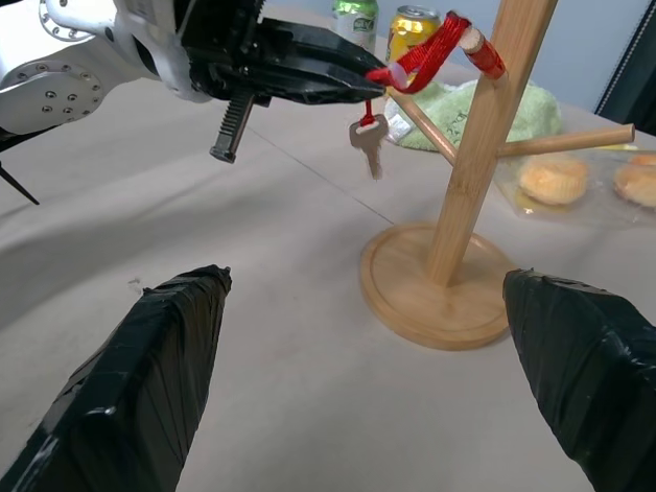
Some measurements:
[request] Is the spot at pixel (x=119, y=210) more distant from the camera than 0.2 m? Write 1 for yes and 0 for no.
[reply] 1
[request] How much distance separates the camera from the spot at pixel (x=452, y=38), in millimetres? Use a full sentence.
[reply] The spot at pixel (x=452, y=38) sits 162 mm from the camera.
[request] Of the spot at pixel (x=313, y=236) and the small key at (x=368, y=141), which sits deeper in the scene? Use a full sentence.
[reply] Between the small key at (x=368, y=141) and the spot at pixel (x=313, y=236), the one that lies farther from the camera is the spot at pixel (x=313, y=236).
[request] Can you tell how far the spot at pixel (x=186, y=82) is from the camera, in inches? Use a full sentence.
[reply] The spot at pixel (x=186, y=82) lies at roughly 8.6 in from the camera.
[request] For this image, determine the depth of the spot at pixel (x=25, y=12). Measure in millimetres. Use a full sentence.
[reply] The estimated depth of the spot at pixel (x=25, y=12) from the camera is 225 mm.
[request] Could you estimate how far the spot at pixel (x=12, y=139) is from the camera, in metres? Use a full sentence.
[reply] The estimated depth of the spot at pixel (x=12, y=139) from the camera is 0.261 m.
